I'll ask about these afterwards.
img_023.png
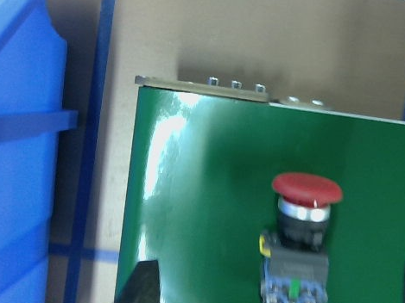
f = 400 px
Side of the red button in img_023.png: right.
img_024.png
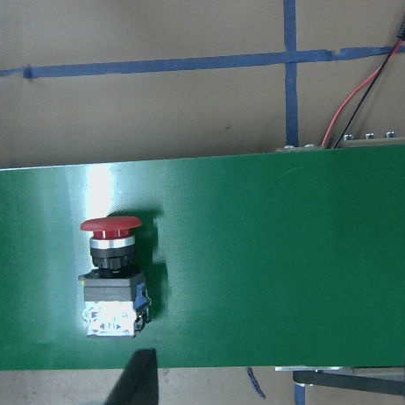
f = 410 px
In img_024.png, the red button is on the left.
